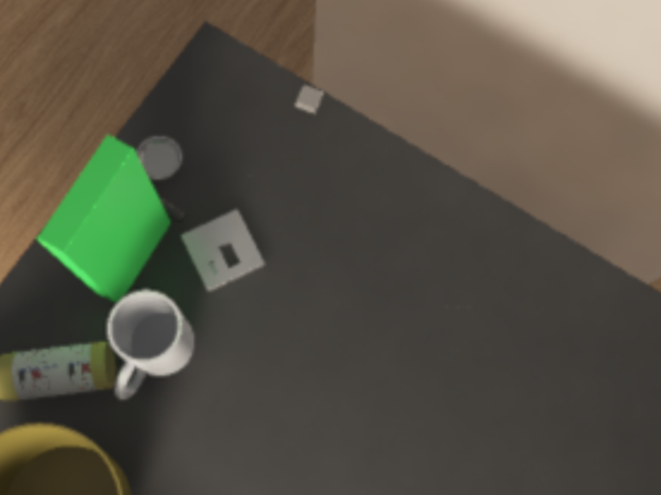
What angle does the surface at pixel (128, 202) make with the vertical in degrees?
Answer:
About 0°
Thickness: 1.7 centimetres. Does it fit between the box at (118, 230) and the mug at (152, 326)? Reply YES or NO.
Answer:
YES
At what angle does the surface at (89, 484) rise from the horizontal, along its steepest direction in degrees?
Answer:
About 0°
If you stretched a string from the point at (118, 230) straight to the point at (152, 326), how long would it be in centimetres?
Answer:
About 14.0 centimetres
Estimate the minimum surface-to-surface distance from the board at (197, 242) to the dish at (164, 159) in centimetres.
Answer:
About 7.0 centimetres
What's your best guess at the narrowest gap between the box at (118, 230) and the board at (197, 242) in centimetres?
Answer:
About 2.0 centimetres
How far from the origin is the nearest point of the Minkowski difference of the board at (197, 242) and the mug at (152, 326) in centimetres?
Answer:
About 4.0 centimetres
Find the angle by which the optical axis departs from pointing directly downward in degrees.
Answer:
About 17°
